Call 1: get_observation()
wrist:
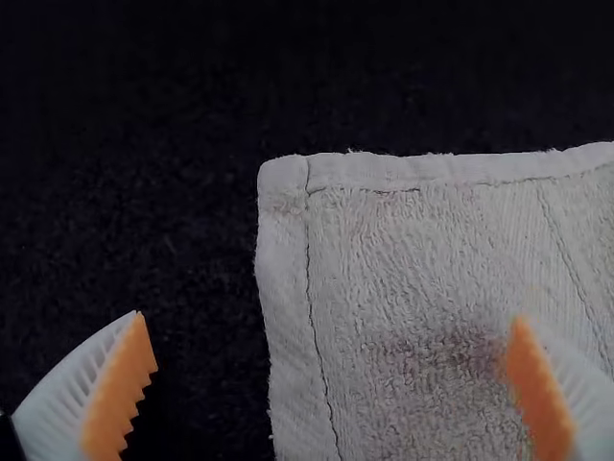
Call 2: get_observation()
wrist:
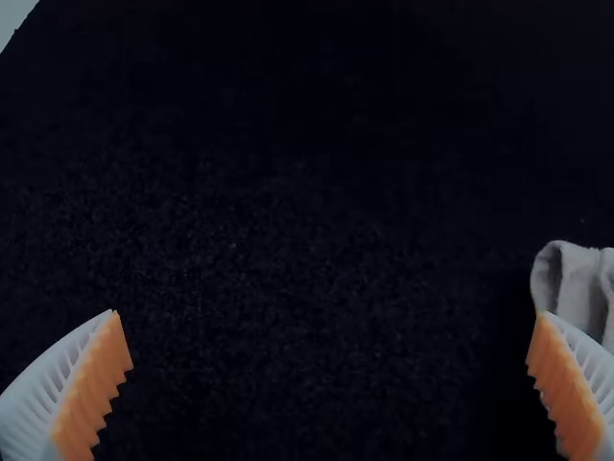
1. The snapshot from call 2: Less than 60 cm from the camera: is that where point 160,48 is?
yes
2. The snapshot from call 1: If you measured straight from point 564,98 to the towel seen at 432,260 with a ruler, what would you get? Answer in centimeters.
8.6 cm
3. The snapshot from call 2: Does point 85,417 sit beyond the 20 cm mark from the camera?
no
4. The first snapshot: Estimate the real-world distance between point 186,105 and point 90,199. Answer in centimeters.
3.9 cm
